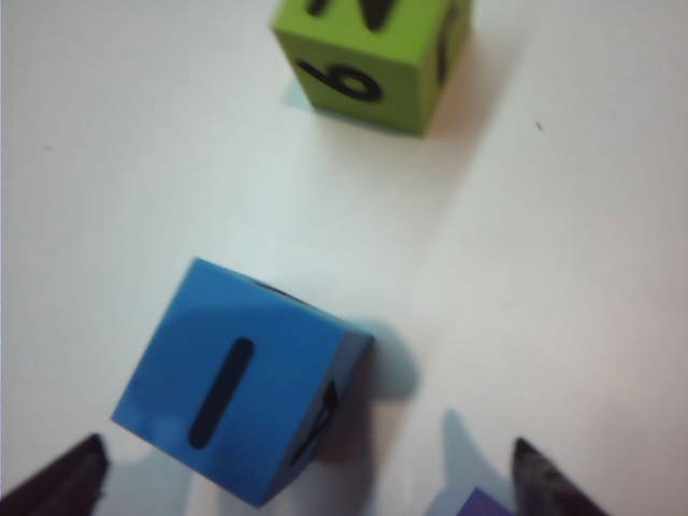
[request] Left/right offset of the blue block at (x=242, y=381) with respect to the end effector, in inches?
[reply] Approximately 0.8 inches to the left.
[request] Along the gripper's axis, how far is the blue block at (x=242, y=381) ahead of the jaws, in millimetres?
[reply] Roughly 33 millimetres.
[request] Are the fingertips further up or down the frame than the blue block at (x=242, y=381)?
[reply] The fingertips are further down in the frame.
